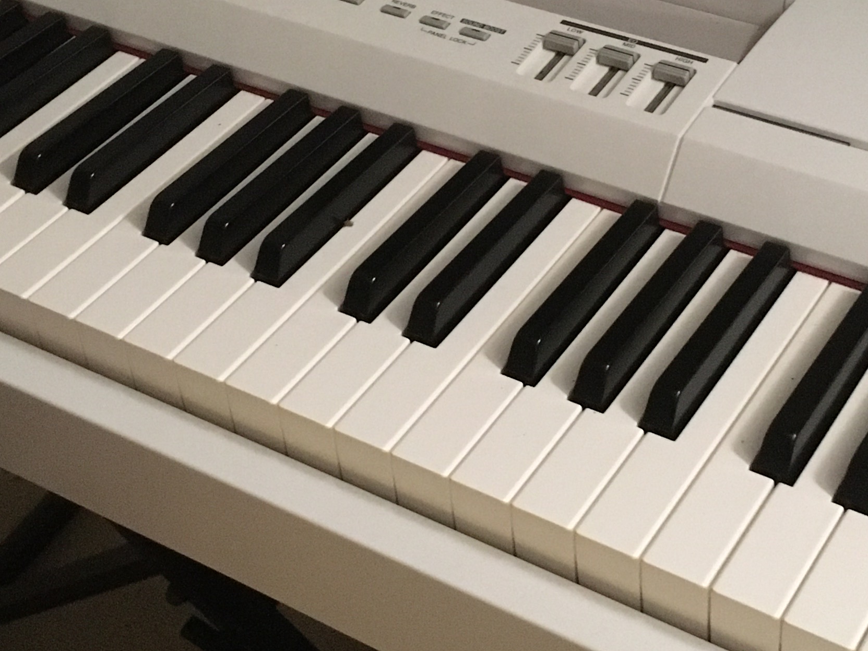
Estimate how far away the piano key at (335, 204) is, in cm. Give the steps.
Edge pixels: (254, 278), (412, 129)
Actual span ~ 8.4 cm
Span in the image = sqrt((412 - 254)**2 + (278 - 129)**2) = 217 px
Focal length ~ 1760 px
Distance = focal length * actual span / span in the image = 1760 * 8.4 / 217 = 68.1 cm
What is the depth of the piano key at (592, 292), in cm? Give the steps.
Edge pixels: (654, 205), (510, 377)
Actual span ~ 8.0 cm
Span in the image = sqrt((654 - 510)**2 + (377 - 205)**2) = 224 px
Distance = focal length * actual span / span in the image = 1760 * 8.0 / 224 = 62.9 cm
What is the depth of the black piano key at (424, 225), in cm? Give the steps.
Edge pixels: (498, 156), (346, 313)
Actual span ~ 8.2 cm
Span in the image = sqrt((498 - 346)**2 + (313 - 156)**2) = 219 px
Distance = focal length * actual span / span in the image = 1760 * 8.2 / 219 = 65.9 cm
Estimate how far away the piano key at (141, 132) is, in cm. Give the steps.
Edge pixels: (66, 204), (229, 72)
Actual span ~ 8.7 cm
Span in the image = sqrt((229 - 66)**2 + (204 - 72)**2) = 210 px
Distance = focal length * actual span / span in the image = 1760 * 8.7 / 210 = 72.9 cm
